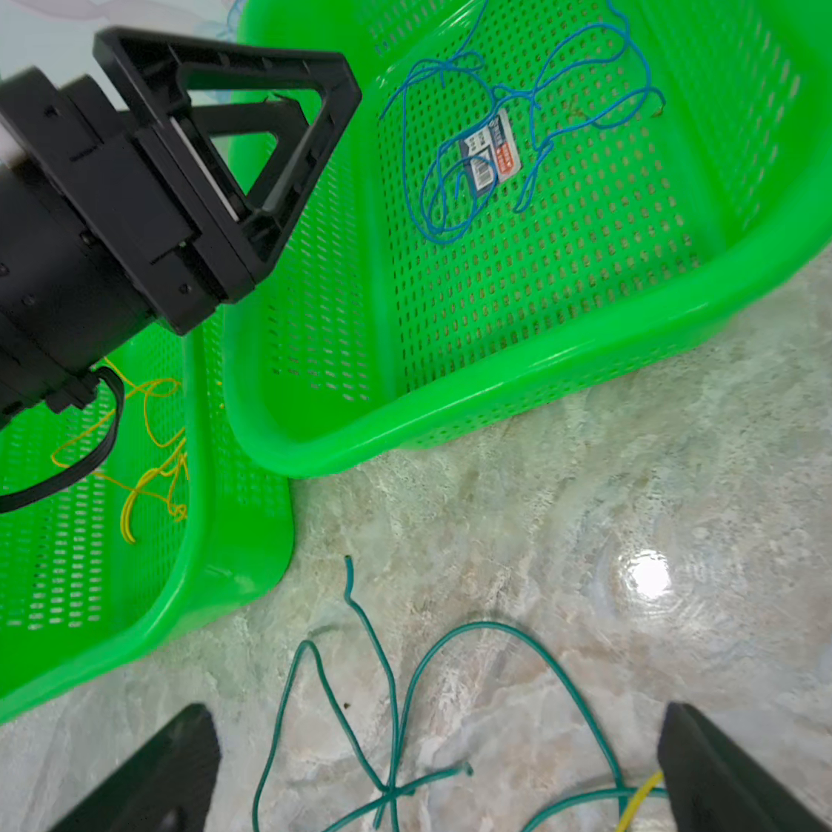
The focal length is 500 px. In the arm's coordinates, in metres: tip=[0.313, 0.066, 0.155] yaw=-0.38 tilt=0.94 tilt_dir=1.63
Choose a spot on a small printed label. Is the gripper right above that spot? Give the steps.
Small printed label: pixel (489, 150)
Spot straight below the gripper: (621, 682)
Error right in the image ≈ -0.048 m
Error up in the image ≈ 0.301 m
Image right, in the arm's axes = (cos(yaw), sin(yaw)) = (cos(-0.38), sin(-0.38)) = (0.929, -0.371)
Image up, in the arm's axes = (-sin(yaw), cos(yaw)) = (0.371, 0.929)
Move = error right × image right + error up × image up = -0.048 × (0.929, -0.371) + 0.301 × (0.371, 0.929) = (0.067, 0.297) m
Goal = tip + move = (0.313, 0.066) + (0.067, 0.297) = (0.380, 0.363) m
Distance to move = √(0.067² + 0.297²) = 0.304 m
Lined up (within 0.02 m)? 0.304 ≥ 0.02, so no
